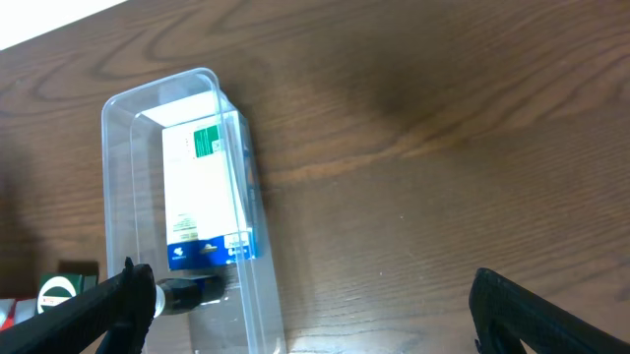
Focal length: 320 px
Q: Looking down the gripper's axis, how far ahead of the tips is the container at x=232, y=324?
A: Approx. 18.2 centimetres.
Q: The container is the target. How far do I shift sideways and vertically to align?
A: Left: 9.0 centimetres; down: 22.9 centimetres.
